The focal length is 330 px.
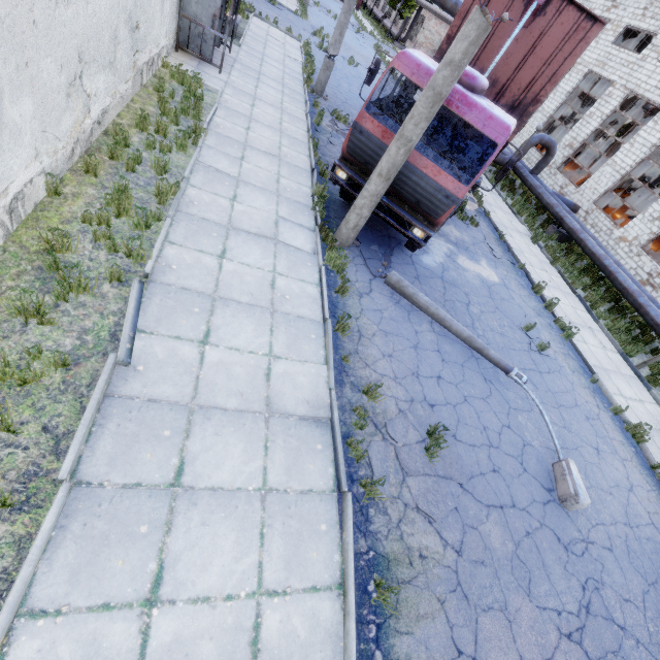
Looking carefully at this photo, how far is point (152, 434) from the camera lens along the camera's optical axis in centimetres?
389

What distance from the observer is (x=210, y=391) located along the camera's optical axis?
452 cm

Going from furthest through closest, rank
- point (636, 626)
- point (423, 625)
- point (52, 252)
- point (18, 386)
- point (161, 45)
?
point (161, 45), point (636, 626), point (52, 252), point (423, 625), point (18, 386)

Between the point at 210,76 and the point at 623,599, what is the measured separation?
1671 centimetres

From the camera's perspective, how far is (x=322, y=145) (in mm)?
11734

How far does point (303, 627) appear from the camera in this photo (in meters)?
3.42

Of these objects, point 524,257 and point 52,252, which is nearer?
point 52,252

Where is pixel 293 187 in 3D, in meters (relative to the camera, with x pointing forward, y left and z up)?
(9.00, 1.00, 3.90)

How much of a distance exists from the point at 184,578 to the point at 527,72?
39.7ft

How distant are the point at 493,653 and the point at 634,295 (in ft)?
50.9

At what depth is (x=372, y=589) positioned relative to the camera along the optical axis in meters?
3.91

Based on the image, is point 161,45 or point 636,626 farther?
point 161,45

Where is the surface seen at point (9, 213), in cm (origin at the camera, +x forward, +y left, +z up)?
(451, 437, 158)

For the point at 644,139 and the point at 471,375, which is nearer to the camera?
the point at 471,375

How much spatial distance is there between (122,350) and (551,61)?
11142 millimetres

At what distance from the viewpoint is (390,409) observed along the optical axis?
5707 millimetres

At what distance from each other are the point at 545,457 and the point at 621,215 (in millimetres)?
23384

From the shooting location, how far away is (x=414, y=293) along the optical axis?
7793 mm

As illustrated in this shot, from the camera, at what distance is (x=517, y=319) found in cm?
1008

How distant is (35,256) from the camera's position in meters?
4.60

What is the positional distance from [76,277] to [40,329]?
0.76 meters

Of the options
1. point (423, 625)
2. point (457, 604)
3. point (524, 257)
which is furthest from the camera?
point (524, 257)

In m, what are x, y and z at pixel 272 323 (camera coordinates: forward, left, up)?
(5.74, 1.00, 0.12)
